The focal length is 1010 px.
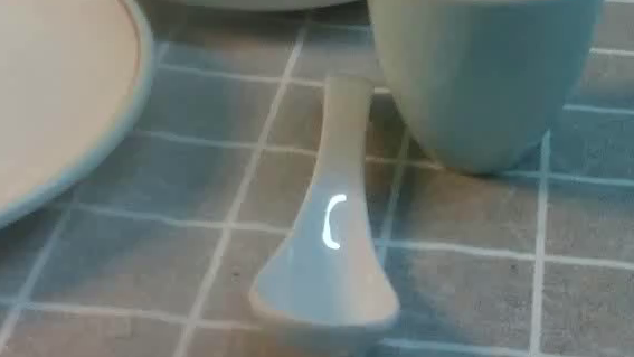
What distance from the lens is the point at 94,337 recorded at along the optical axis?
294mm

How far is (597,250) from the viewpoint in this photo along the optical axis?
307mm

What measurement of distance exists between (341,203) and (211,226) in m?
0.042

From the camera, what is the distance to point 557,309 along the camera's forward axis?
289 millimetres

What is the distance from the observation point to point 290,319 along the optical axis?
266 mm

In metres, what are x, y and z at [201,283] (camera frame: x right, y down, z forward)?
(-0.033, 0.031, 0.307)

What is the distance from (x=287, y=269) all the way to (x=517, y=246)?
0.073 meters

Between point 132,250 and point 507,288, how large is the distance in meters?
0.113

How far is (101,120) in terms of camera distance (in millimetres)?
341

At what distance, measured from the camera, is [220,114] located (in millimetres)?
367

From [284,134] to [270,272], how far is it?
83mm

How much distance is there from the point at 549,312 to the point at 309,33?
0.165 m

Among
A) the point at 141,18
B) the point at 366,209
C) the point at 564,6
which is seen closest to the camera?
the point at 564,6

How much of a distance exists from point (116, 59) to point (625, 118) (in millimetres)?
178

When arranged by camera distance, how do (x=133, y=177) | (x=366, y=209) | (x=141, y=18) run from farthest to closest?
(x=141, y=18), (x=133, y=177), (x=366, y=209)

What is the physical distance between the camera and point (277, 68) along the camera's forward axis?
386mm

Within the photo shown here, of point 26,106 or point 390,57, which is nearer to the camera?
point 390,57

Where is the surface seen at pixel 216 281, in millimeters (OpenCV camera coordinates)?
(-29, 30, 307)

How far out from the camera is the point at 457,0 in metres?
0.278

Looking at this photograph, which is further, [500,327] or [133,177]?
[133,177]

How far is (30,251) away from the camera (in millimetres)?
321

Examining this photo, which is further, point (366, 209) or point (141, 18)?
point (141, 18)

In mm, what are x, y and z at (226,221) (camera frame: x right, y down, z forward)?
(-28, 13, 326)
